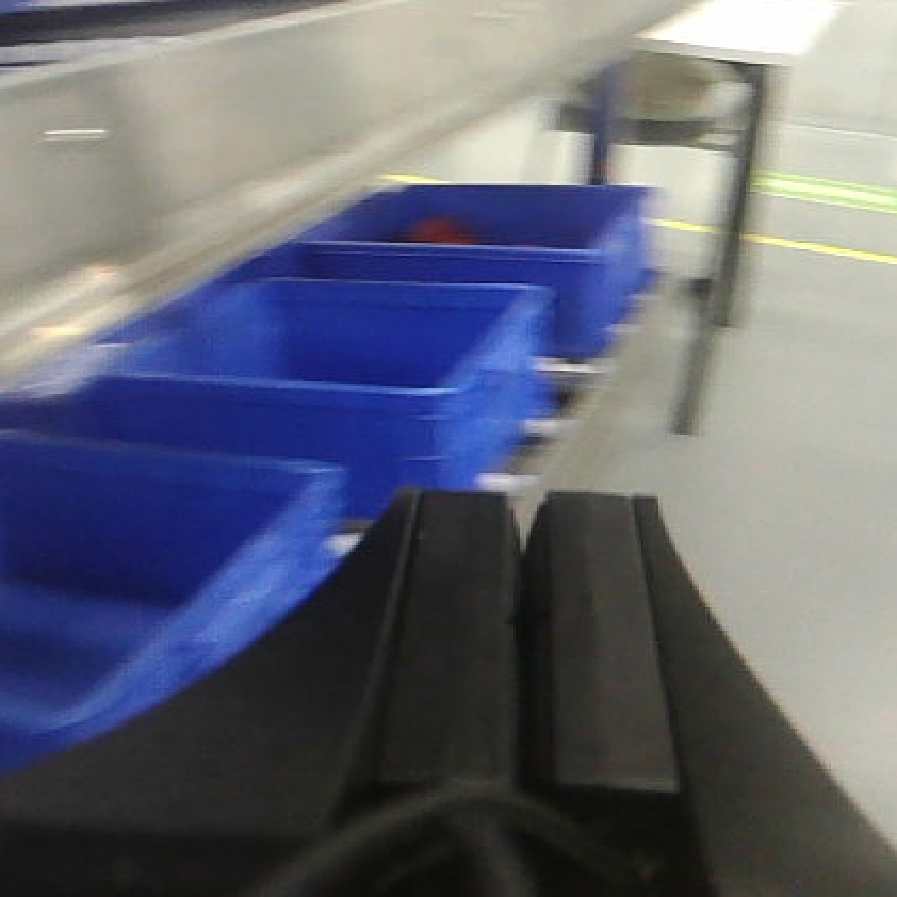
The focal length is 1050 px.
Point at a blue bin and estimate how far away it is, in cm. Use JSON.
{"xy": [548, 231], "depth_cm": 177.5}
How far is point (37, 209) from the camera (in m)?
0.41
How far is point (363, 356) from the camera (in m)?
1.44
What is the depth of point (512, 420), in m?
1.27
